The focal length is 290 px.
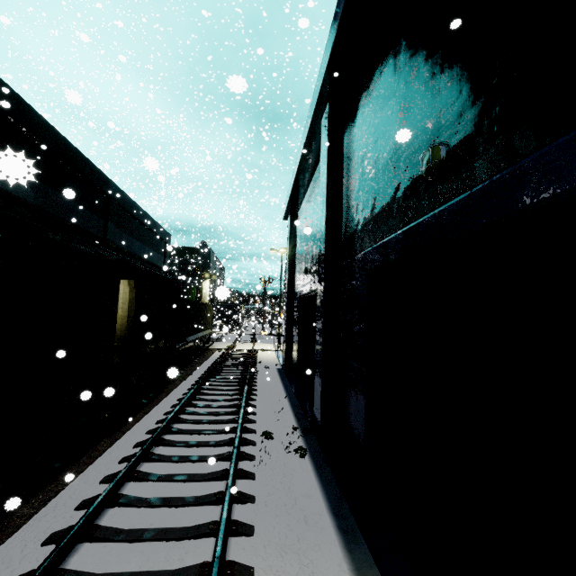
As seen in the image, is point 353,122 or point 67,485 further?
point 353,122

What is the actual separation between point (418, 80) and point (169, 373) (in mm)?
5463

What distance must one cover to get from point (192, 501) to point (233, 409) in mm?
5220

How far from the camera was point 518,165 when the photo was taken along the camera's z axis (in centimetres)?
271

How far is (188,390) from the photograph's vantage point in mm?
12461

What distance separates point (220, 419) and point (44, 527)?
4849 millimetres

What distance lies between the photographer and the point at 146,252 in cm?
2347

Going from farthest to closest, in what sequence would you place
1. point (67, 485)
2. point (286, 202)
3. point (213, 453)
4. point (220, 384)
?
1. point (286, 202)
2. point (220, 384)
3. point (213, 453)
4. point (67, 485)

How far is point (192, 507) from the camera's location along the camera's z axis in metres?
5.05

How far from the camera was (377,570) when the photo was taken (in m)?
4.07

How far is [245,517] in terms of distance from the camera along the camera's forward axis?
481cm

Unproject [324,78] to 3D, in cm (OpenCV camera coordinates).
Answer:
(100, -576, 792)

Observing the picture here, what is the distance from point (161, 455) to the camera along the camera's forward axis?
663cm

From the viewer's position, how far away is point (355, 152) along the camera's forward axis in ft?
24.6

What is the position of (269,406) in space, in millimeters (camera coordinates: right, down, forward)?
(-707, 4533, 11031)

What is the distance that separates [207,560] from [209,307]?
23.8 meters

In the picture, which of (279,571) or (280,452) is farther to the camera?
(280,452)

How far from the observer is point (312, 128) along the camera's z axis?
10.0 m

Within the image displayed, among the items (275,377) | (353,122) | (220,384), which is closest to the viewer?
(353,122)

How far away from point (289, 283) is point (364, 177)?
465 inches

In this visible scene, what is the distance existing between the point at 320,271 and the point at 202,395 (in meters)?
7.31

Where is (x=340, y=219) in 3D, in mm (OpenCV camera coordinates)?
(1540, -2013, 8422)

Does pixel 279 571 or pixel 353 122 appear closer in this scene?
pixel 279 571
